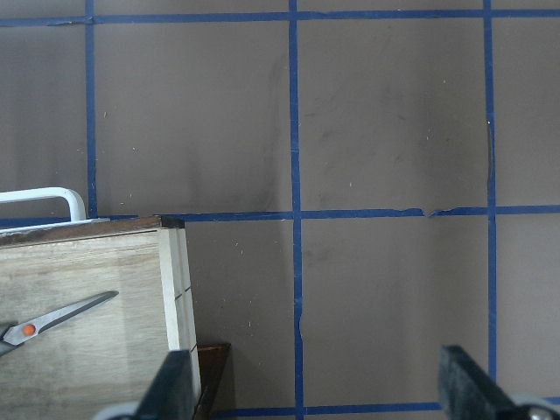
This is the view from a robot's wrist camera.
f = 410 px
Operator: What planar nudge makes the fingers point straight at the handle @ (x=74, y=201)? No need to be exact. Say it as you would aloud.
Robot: left by two hundred forty-one millimetres, up by thirty-nine millimetres
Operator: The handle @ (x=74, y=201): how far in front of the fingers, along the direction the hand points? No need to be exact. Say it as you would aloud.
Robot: two hundred eighty-seven millimetres
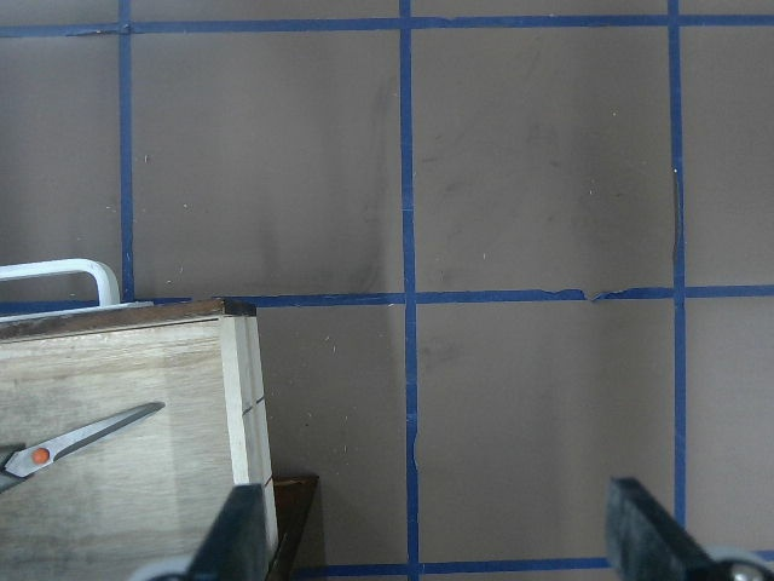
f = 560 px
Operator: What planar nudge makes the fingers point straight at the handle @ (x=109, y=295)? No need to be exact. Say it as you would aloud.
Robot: left by two hundred thirty-eight millimetres, up by twenty-five millimetres
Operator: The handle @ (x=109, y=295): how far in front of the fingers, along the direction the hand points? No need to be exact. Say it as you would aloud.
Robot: two hundred eighty-eight millimetres
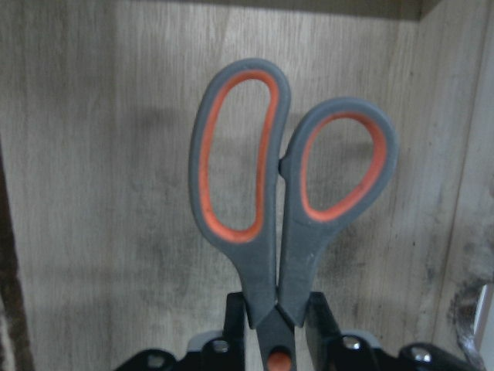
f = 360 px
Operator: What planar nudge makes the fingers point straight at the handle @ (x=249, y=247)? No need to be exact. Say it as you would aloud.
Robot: left by eleven millimetres, up by thirty-seven millimetres
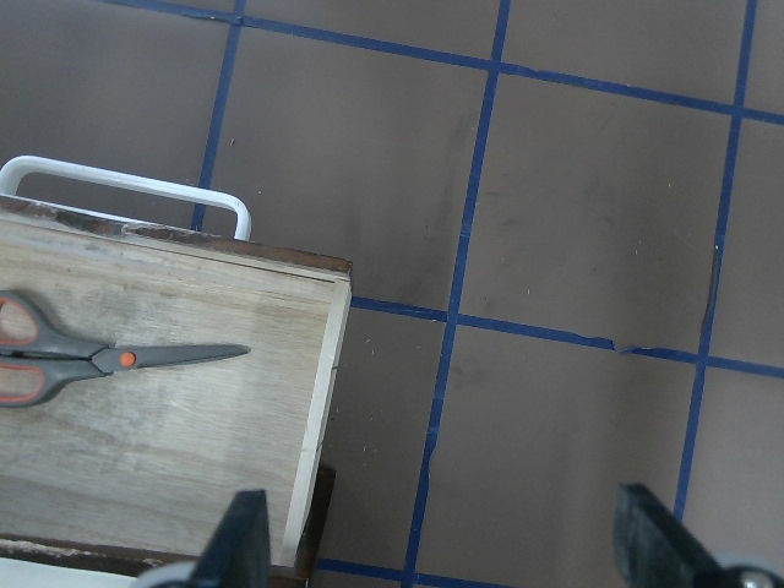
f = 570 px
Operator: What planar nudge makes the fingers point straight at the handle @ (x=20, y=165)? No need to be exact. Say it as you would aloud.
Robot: left by two hundred sixty millimetres, up by one hundred twenty millimetres
